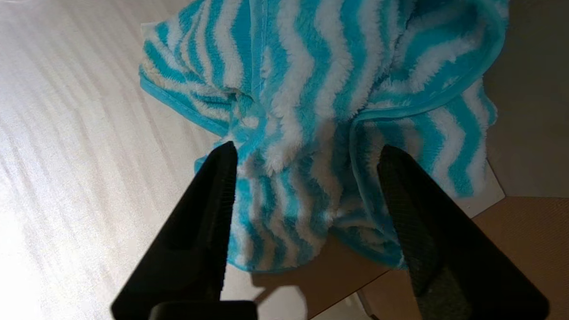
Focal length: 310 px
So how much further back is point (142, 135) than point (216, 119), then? Around 3.8 centimeters deeper.
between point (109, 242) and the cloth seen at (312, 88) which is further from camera It's point (109, 242).
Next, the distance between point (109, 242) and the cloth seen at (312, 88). Approximately 18.6 centimeters.
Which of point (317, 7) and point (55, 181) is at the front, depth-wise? Point (317, 7) is closest.
